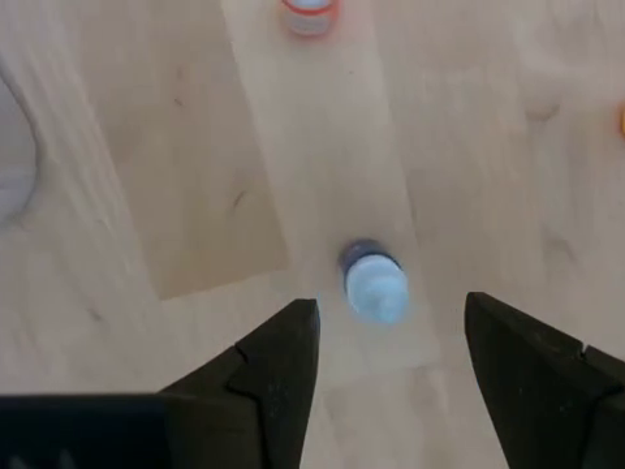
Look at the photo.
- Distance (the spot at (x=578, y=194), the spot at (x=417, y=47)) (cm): 8.0
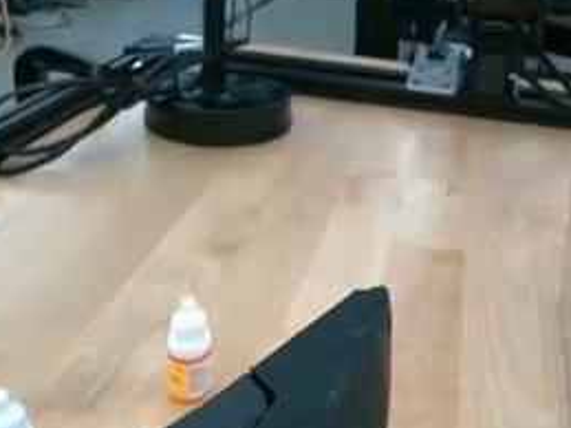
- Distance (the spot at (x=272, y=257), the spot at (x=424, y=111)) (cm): 33.2
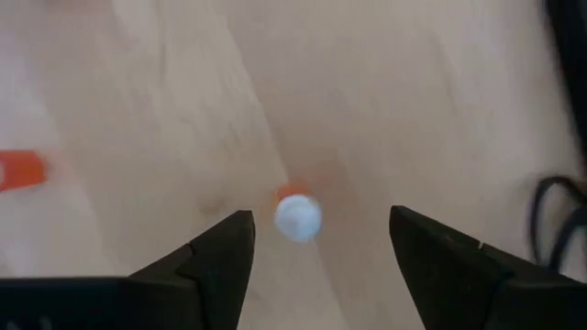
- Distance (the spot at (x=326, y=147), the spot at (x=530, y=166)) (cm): 11.3
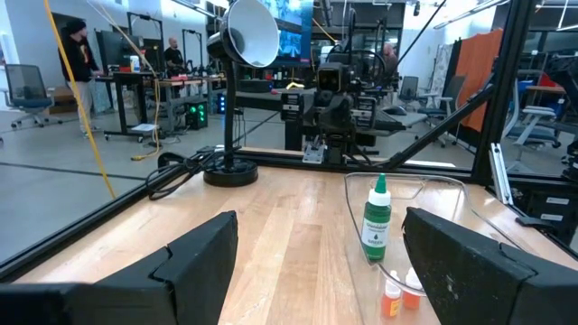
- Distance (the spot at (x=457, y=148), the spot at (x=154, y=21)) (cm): 509.5
